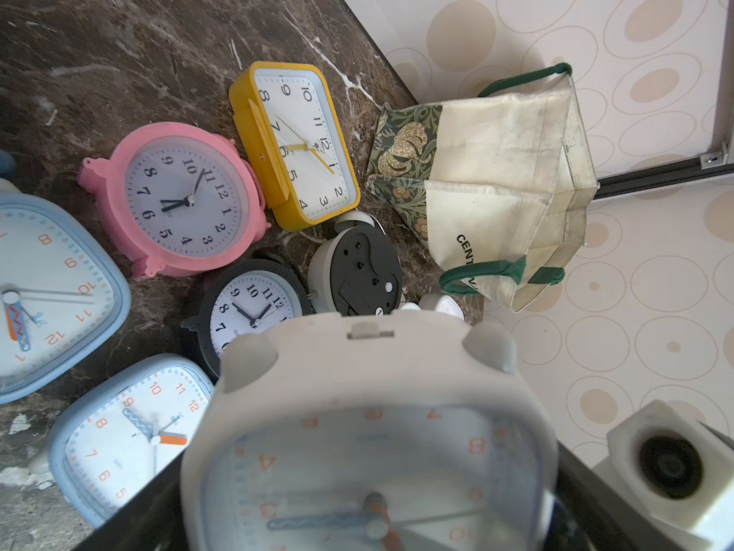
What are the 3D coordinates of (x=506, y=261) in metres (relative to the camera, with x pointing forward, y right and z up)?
(0.371, 0.170, 0.015)

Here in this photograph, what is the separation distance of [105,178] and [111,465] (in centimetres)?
17.1

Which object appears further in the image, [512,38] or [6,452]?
[512,38]

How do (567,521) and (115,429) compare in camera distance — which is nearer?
(567,521)

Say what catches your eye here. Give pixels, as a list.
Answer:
- white square alarm clock [365, 430]

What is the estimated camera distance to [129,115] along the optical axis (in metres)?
0.241

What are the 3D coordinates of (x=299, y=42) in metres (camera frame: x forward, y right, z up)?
(0.368, -0.079, 0.259)

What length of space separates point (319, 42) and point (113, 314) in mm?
371

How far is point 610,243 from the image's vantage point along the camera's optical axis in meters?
0.647

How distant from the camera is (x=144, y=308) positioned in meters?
0.240

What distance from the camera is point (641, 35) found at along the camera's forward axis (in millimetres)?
425

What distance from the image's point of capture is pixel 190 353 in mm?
239

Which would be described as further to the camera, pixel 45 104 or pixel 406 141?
pixel 406 141

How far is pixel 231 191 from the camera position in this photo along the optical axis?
27.0cm

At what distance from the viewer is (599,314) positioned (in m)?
0.619

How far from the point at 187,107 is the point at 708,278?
814 mm

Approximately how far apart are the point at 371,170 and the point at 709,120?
58.5 cm

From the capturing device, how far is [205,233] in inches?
9.91
